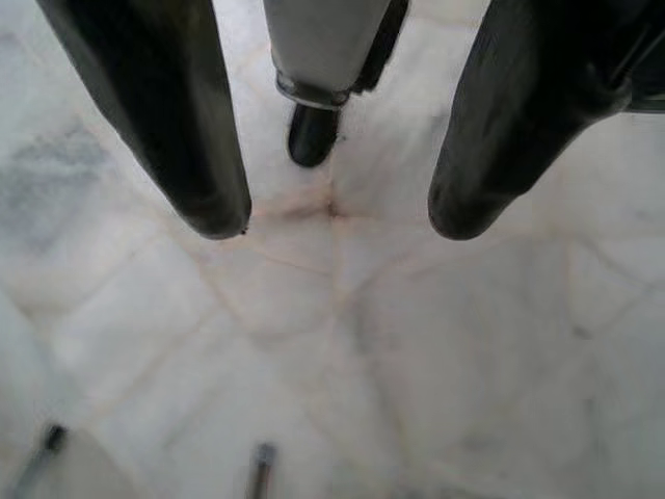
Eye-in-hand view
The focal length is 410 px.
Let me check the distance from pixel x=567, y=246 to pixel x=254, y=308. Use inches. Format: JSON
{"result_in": 20.7}
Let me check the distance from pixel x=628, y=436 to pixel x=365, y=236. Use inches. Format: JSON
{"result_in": 27.5}
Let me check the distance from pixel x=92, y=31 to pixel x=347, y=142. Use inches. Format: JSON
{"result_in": 21.2}
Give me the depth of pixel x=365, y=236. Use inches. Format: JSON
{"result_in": 24.2}
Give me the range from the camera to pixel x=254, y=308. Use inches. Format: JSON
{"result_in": 23.8}
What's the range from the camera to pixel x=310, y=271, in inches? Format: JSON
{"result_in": 24.0}
